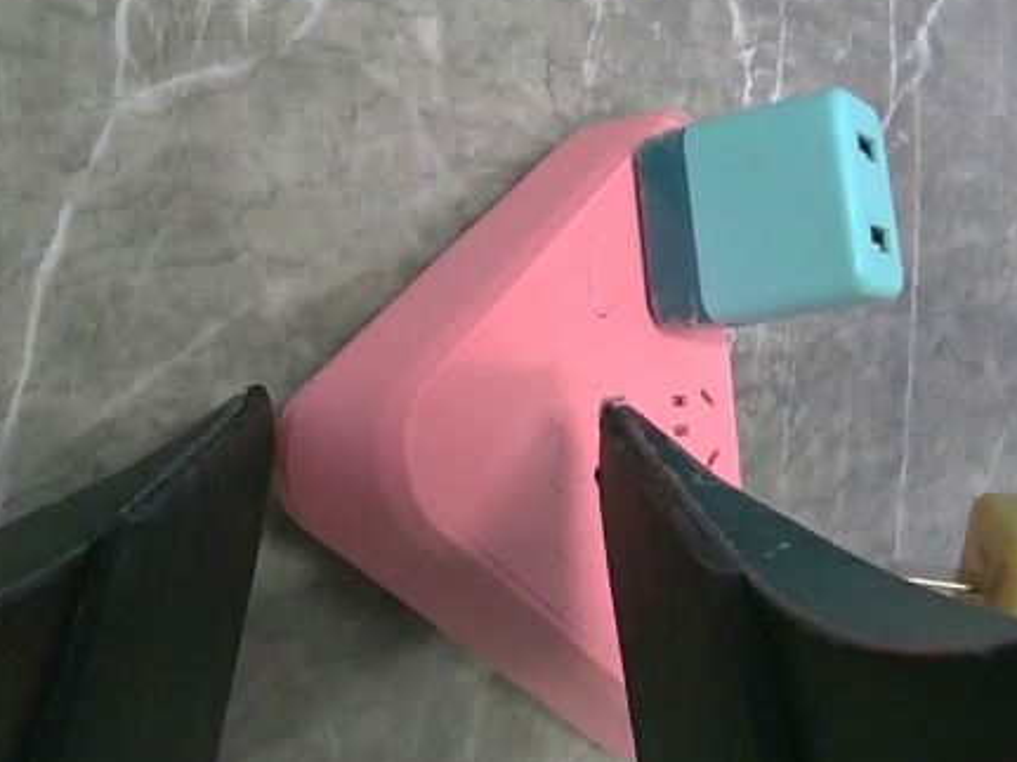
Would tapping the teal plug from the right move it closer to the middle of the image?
yes
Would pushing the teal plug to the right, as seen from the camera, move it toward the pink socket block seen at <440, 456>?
no
